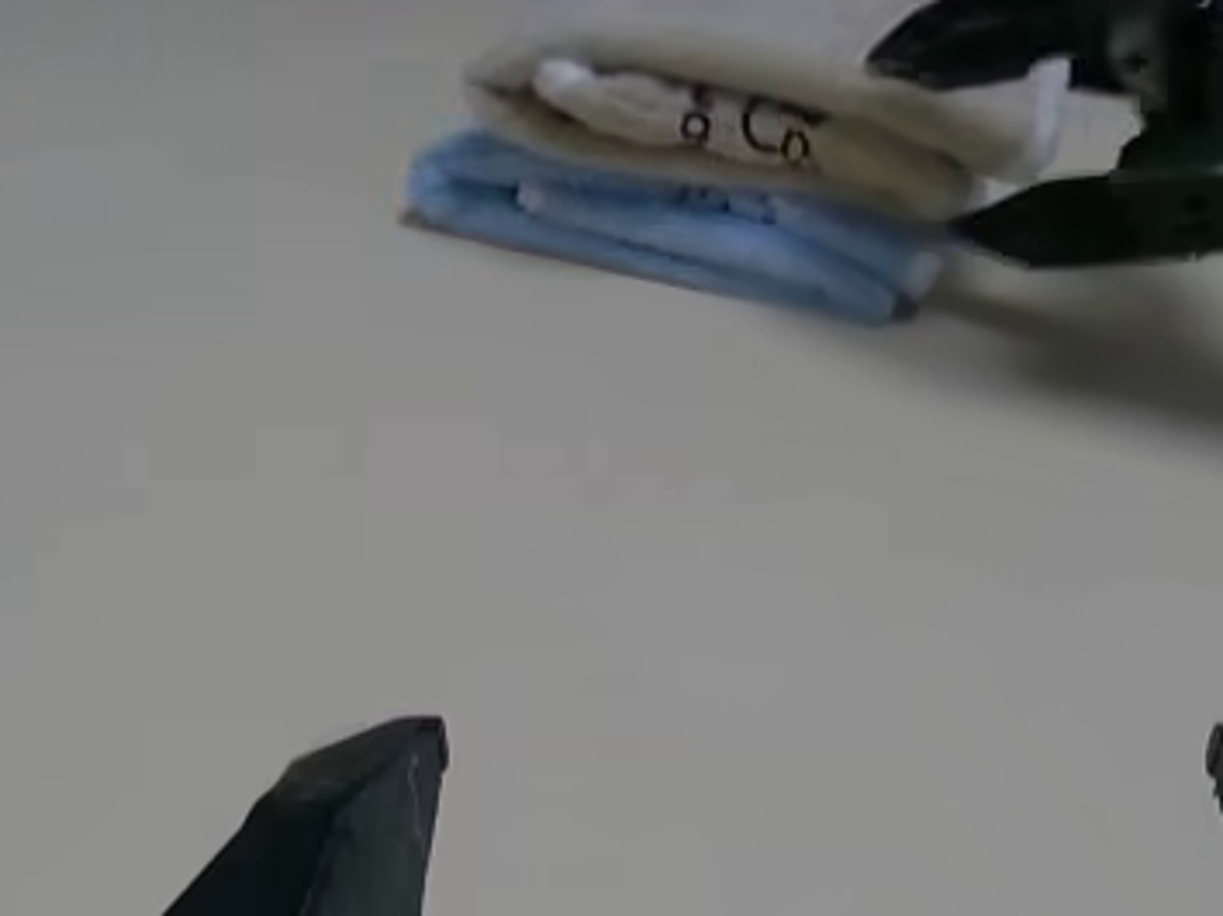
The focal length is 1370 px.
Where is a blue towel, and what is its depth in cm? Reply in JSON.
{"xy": [792, 250], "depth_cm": 48.7}
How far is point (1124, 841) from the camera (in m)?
0.278
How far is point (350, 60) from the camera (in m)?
0.745
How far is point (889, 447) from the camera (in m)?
0.410
